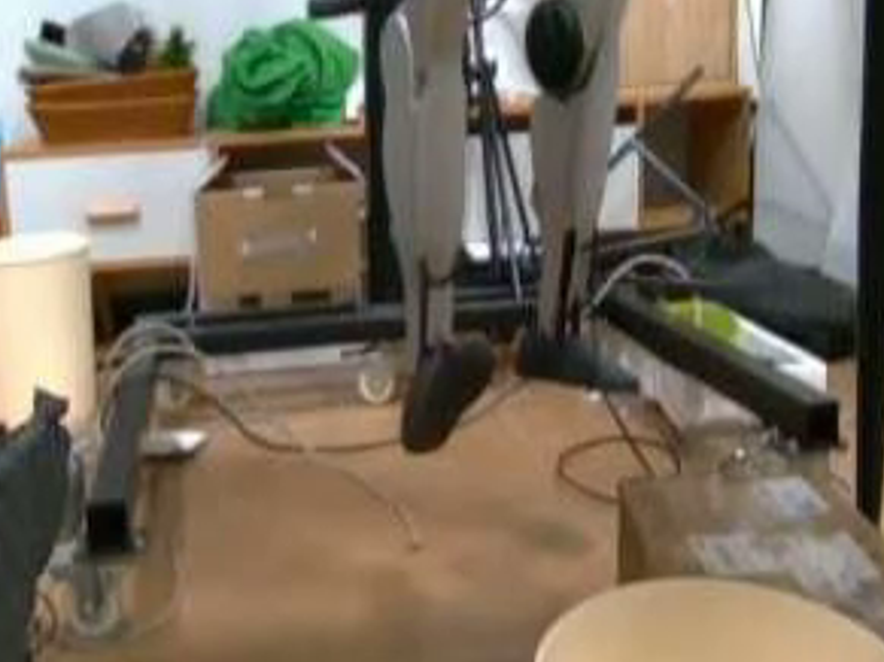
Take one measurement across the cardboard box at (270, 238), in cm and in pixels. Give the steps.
Real span ≈ 34.2 cm
Endpoints: (200, 241), (361, 235)
Span in the image = √((361 − 200)² + (241 − 235)²) = 161 px
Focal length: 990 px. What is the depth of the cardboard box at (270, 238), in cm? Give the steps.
Distance = focal length × real span / span in the image = 990 × 34.2 / 161 = 210.3 cm
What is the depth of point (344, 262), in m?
2.130
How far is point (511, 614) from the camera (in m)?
1.244
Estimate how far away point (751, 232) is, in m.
2.450
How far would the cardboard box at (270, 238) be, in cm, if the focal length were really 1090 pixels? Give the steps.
Distance = focal length × real span / span in the image = 1090 × 34.2 / 161 = 231.5 cm
